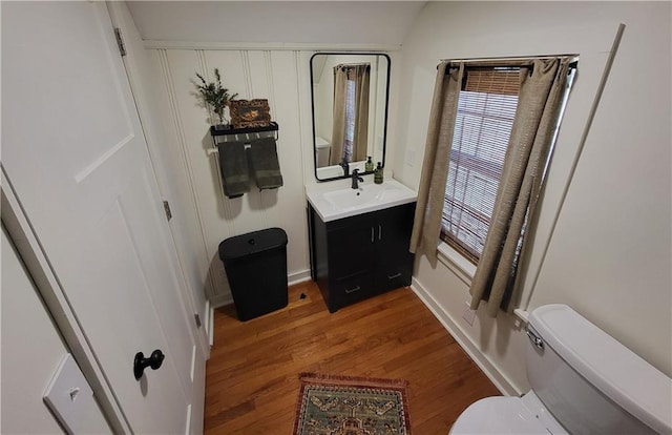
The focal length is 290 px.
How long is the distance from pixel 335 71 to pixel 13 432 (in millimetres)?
2004

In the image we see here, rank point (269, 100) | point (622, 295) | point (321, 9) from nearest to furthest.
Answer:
point (622, 295) < point (321, 9) < point (269, 100)

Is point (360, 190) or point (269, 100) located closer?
point (269, 100)

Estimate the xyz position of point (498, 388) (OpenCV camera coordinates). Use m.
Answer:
(0.93, 0.98, 1.66)

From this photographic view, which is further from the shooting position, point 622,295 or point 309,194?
point 309,194

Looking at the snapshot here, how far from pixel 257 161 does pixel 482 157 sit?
4.29 ft

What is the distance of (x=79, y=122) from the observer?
0.70 m

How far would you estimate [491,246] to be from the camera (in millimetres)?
1381

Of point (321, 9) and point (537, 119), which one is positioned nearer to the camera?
point (537, 119)

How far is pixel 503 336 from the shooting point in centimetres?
158

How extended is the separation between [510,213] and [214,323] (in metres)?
2.02

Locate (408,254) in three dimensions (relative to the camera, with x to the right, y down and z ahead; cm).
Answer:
(57, 29, 225)

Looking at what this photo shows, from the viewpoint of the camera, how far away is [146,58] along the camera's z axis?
4.77 ft

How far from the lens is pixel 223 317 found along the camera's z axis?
7.04 feet

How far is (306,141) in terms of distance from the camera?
1987mm

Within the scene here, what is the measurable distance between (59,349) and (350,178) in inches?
74.3

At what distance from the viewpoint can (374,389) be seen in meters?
1.65

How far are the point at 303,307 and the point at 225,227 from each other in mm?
843

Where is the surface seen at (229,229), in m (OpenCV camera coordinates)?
(-0.76, 0.09, 2.05)

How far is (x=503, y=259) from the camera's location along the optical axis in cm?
134

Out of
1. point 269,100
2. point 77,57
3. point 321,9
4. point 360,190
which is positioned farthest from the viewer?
point 360,190

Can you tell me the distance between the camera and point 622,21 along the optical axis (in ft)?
3.01

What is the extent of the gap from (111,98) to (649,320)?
1.93 meters
